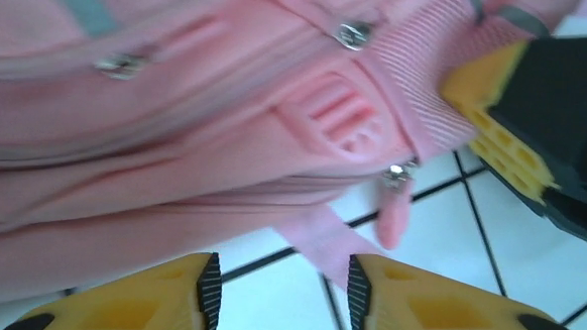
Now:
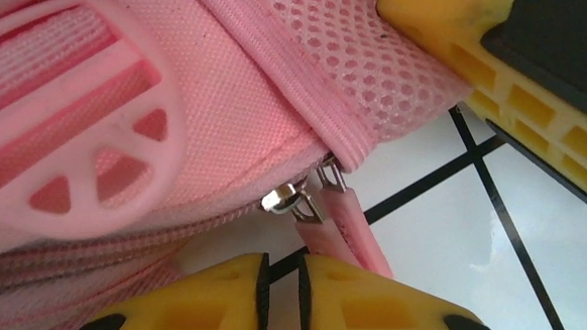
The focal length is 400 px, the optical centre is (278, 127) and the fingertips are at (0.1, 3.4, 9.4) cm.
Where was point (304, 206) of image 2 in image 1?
[397, 182]
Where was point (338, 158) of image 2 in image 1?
[418, 159]
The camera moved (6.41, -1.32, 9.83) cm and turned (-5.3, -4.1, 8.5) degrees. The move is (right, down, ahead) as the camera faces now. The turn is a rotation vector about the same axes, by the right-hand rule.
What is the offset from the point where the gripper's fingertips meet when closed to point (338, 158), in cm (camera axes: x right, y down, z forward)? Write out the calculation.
In image 1: (418, 159)
Lens distortion: small
With the camera's turn undone = (418, 159) rotated by (5.3, 4.1, -8.5) degrees = (451, 99)
Shift in x = 451 - 338 = 113 px
Pixels from centre = 451 - 278 = 173 px
Depth = (focal length × move right - pixels from centre × move ahead) / shift = (400 × 6.41 - 173 × 9.83) / 113 = (2564 - 1700.59) / 113 = 863.41 / 113 = 7.6 cm
Right of the camera = (x - centre x) × depth / focal length = (338 - 278) × 7.6 / 400 = 1.1 cm
Down from the camera = (y - centre y) × depth / focal length = (158 - 127) × 7.6 / 400 = 0.6 cm
Offset = (right, down, depth) - fingertips = (1.1, 0.6, 7.6) - (0.1, 3.4, 9.4) = (1.0, -2.8, -1.8) cm
Is that point where the fingertips would close? no
